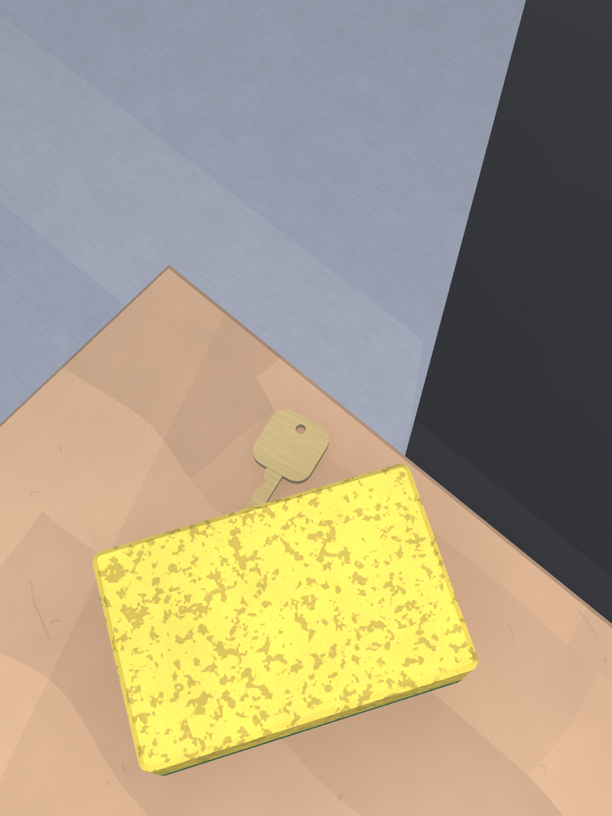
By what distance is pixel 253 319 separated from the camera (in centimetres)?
143.1

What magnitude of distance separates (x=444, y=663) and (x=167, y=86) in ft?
4.582

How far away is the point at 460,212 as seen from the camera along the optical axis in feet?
4.901

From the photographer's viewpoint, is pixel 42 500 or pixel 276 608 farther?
pixel 42 500

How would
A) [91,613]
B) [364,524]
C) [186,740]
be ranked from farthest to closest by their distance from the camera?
[91,613] → [364,524] → [186,740]

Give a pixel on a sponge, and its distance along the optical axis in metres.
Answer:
(280,619), 0.340 metres

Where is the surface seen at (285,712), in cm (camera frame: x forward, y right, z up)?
(32.9, -0.7, -9.7)

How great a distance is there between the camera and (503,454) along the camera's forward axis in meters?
1.117

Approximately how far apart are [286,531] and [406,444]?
1021mm

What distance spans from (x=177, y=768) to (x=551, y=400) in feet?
2.199

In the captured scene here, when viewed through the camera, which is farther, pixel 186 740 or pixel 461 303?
pixel 461 303

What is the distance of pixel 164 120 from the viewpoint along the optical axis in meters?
1.555

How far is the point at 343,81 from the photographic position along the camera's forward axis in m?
1.581

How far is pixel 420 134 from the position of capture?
1545 millimetres

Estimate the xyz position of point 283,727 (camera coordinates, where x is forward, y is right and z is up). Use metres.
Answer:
(0.328, -0.007, -0.102)

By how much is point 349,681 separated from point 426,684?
1.00 inches

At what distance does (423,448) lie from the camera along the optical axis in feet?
4.200

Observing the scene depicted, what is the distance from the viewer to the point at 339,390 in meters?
1.391
